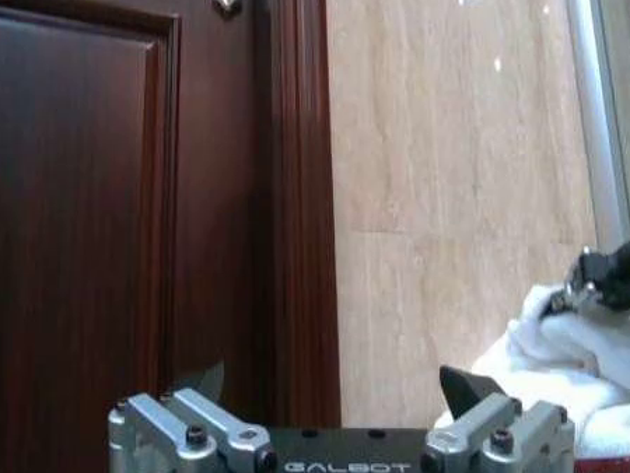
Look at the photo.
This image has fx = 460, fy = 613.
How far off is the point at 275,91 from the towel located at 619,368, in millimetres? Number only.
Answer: 464
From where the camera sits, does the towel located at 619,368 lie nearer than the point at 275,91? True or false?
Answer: true
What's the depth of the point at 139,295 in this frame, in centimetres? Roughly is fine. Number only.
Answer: 60
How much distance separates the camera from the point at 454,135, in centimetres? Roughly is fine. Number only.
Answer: 70
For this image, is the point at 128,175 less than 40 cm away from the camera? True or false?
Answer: false
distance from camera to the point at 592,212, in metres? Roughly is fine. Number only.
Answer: 0.78
